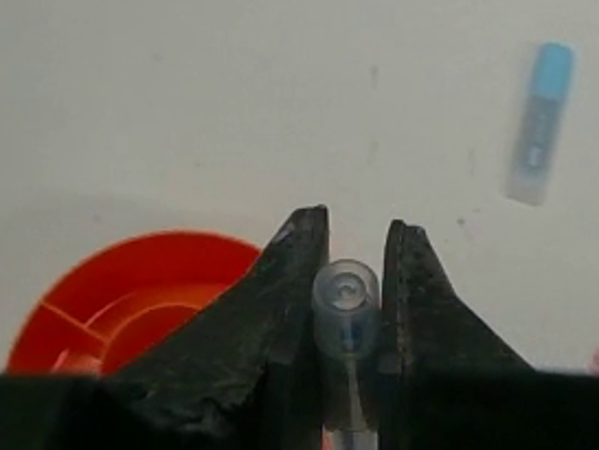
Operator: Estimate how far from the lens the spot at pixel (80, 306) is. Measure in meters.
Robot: 0.421 m.
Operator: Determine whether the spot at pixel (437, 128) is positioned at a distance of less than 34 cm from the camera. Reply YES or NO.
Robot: NO.
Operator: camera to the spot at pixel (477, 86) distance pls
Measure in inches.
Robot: 22.4 in.
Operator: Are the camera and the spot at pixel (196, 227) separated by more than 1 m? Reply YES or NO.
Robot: NO.
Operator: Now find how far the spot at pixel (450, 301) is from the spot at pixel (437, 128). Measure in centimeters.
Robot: 46.5 cm.
